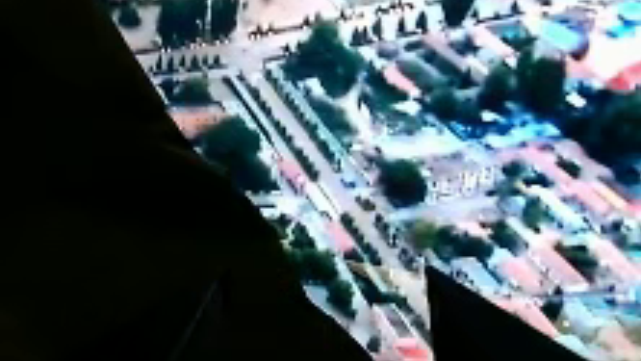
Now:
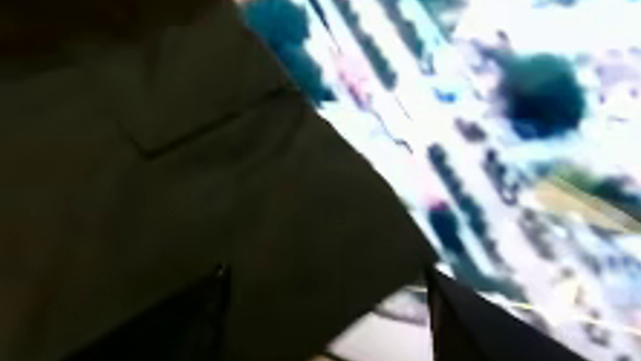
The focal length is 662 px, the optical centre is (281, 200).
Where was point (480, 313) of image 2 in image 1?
on the gripper
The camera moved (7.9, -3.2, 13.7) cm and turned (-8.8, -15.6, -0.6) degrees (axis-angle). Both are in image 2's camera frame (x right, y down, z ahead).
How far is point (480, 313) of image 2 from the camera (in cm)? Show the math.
In image 1: it moves with the camera, so can't triangulate
Depth by eye ≈ 14.4 cm
